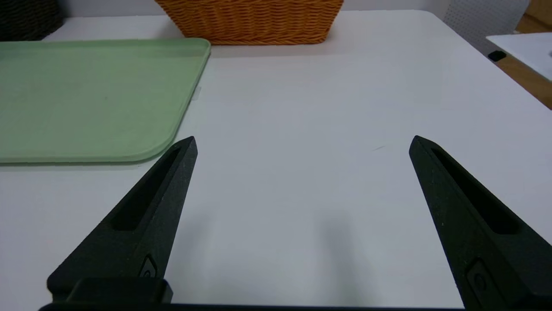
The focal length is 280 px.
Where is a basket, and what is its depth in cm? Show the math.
Position in the image: (230, 22)
Edge pixels: (174, 22), (332, 22)
Size in pixels = 332 - 174 = 158 px
Real size ≈ 23.8 cm
Distance from the camera = focal length × real size / size in pixels = 280 × 23.8 / 158 = 42.2 cm
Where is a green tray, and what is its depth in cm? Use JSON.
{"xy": [96, 94], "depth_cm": 32.8}
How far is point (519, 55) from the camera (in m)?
0.80
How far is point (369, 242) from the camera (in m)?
0.19
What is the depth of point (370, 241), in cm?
19.0
